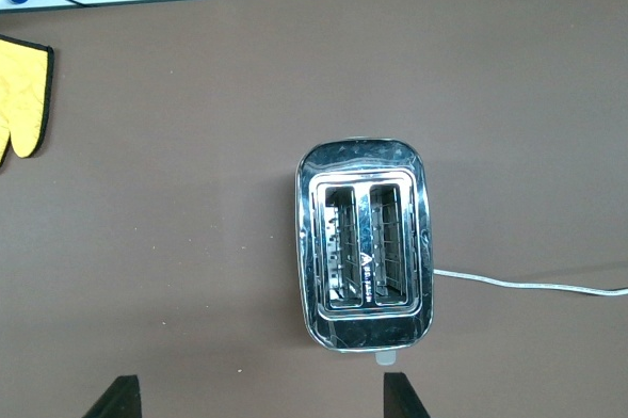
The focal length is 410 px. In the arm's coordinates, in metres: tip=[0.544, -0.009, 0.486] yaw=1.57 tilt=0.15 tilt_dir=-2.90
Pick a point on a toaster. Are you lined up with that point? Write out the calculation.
Toaster: at (366, 257)
Going straight down, the gripper lands at: (291, 277)
Error right in the picture: about 0.091 m
Error up in the picture: about 0.036 m
Picture right, in the arm's axes = (cos(yaw), sin(yaw)) = (cos(1.57), sin(1.57)) = (0.001, 1.000)
Picture up, in the arm's axes = (-sin(yaw), cos(yaw)) = (-1.000, 0.001)
Move = error right * picture right + error up * picture up = 0.091 * (0.001, 1.000) + 0.036 * (-1.000, 0.001) = (-0.036, 0.091) m
Goal = tip + move = (0.544, -0.009) + (-0.036, 0.091) = (0.508, 0.082) m
Length of the move = sqrt((-0.036)^2 + 0.091^2) = 0.098 m
Lined up (within 0.02 m)? 0.098 >= 0.02, so no
